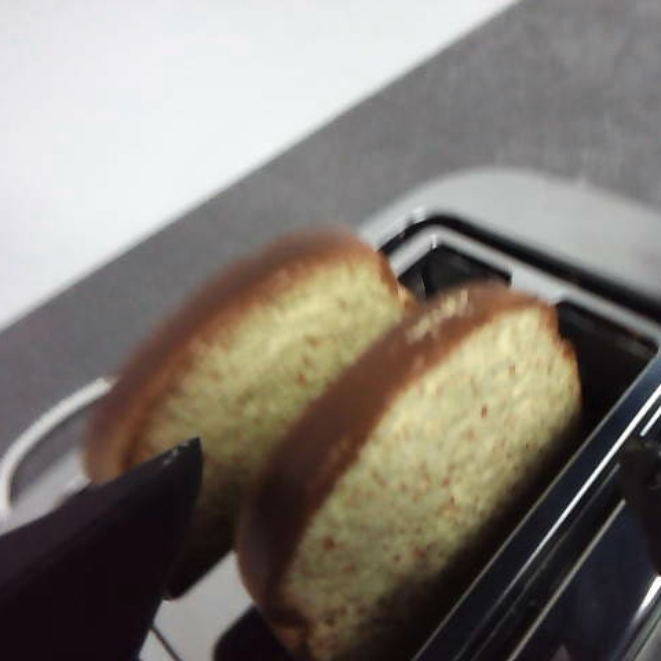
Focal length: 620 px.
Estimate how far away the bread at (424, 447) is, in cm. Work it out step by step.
Actual span ≈ 10.3 cm
Endpoints: (278, 636), (538, 301)
Span in pixels = √((538 - 278)² + (636 - 301)²) = 424 px
Depth = focal length · actual span / span in pixels = 620 · 10.3 / 424 = 15.1 cm
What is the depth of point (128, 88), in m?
0.511
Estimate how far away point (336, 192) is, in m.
0.592
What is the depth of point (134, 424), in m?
0.170
